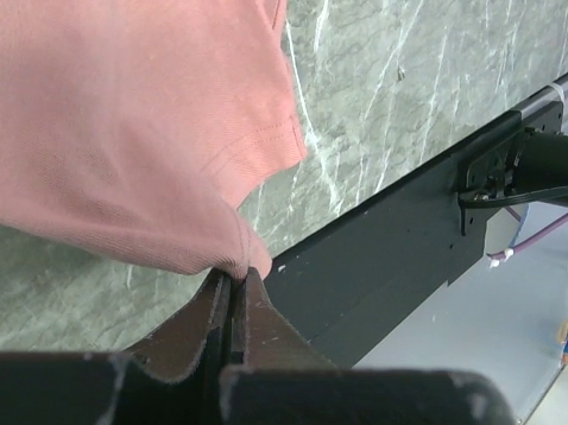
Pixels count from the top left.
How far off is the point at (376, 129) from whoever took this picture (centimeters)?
~30.5 centimetres
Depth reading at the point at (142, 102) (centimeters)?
~18.8 centimetres
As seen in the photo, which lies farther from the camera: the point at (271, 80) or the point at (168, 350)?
the point at (271, 80)
